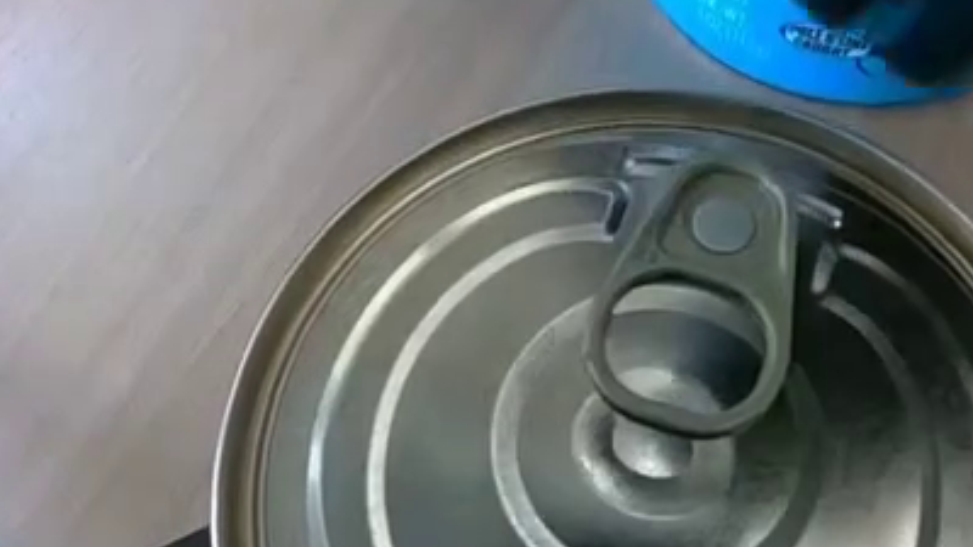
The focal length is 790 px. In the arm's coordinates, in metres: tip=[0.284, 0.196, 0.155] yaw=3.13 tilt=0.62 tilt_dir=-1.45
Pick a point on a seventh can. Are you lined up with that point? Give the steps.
Seventh can: at (665, 458)
Spot straight below the gripper: (634, 514)
Offset right in the image ≈ 0.004 m
Offset up in the image ≈ 0.003 m
Image right, in the arm's axes = (cos(yaw), sin(yaw)) = (cos(3.13), sin(3.13)) = (-1.000, 0.012)
Image up, in the arm's axes = (-sin(yaw), cos(yaw)) = (-0.012, -1.000)
Move = offset right × image right + offset up × image up = 0.004 × (-1.000, 0.012) + 0.003 × (-0.012, -1.000) = (-0.004, -0.003) m
Target = tip + move = (0.284, 0.196) + (-0.004, -0.003) = (0.280, 0.193) m
Length of the move = √((-0.004)² + (-0.003)²) = 0.005 m
Lined up (within 0.02 m)? 0.005 < 0.02, so yes
